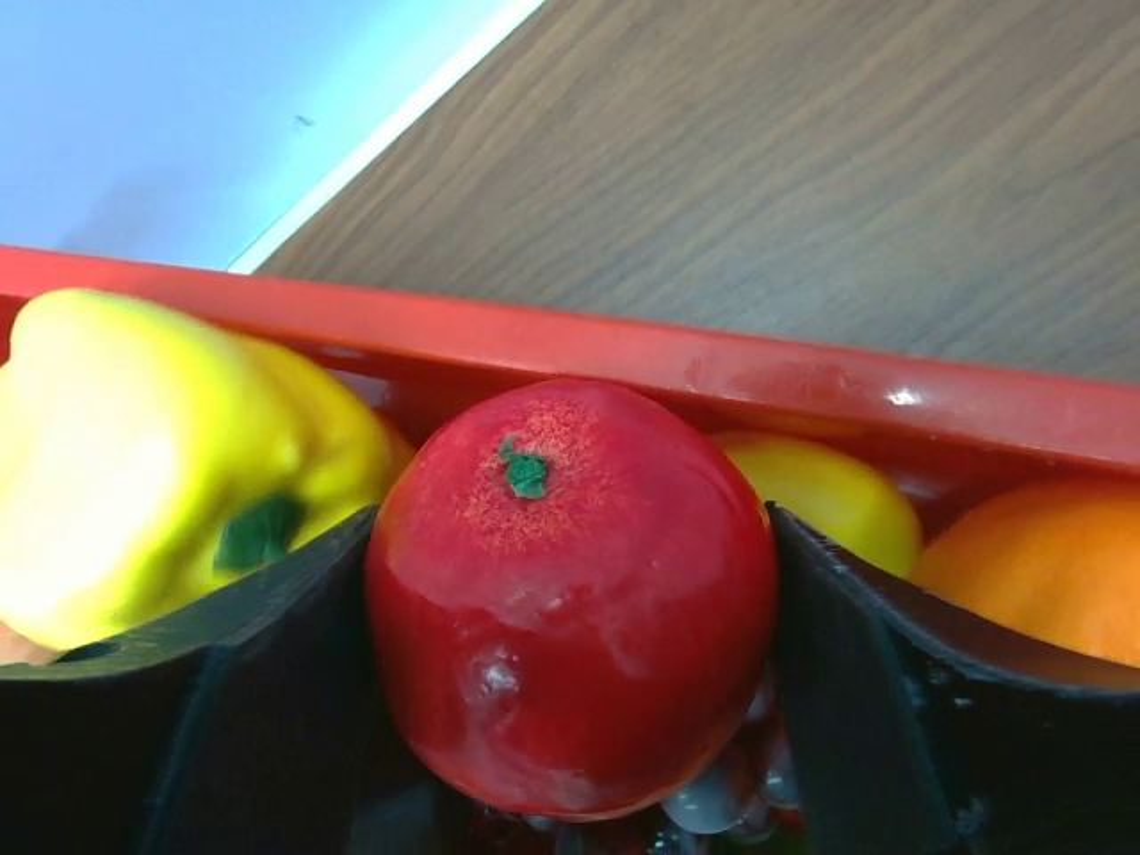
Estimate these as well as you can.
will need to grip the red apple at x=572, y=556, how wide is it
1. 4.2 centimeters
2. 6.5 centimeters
2
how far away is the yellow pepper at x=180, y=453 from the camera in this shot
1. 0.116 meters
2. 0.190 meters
1
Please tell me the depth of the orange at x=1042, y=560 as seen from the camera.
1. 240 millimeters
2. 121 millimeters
2
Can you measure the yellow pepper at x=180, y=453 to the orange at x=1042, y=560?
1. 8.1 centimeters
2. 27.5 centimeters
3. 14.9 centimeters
3
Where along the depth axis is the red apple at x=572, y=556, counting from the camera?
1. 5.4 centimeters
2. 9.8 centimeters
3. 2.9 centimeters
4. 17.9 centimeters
2
